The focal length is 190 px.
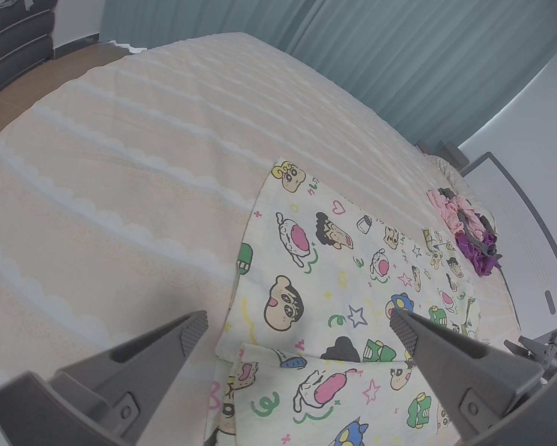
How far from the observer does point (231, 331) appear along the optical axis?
0.130 meters

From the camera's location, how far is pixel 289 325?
0.483ft

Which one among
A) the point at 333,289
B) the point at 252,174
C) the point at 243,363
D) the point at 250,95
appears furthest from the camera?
the point at 250,95

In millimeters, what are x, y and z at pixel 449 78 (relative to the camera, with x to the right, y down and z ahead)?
(1273, -1112, 917)

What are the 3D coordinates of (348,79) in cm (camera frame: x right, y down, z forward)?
(47.9, -103.4, 114.2)

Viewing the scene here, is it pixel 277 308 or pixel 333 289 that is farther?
pixel 333 289

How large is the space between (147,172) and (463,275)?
630 millimetres

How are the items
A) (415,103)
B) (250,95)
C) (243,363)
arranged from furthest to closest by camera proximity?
1. (415,103)
2. (250,95)
3. (243,363)

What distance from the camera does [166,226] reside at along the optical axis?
155 mm

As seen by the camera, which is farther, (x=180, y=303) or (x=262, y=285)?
(x=262, y=285)

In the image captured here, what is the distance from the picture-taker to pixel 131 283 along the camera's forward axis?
120 millimetres

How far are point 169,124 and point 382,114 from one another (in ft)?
5.395

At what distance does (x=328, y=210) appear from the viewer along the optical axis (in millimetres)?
263

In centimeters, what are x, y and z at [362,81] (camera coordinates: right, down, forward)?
(59.0, -102.7, 113.2)

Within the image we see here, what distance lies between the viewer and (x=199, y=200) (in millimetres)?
183

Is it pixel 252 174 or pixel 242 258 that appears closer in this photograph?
pixel 242 258

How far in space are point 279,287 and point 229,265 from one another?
48 mm

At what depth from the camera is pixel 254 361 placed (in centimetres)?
11.9

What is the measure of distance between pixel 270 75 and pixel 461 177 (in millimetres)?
1692

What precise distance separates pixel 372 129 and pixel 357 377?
81.2cm

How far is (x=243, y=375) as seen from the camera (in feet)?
0.363

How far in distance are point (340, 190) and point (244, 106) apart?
0.228 metres

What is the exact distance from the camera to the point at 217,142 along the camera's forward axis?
0.236 metres
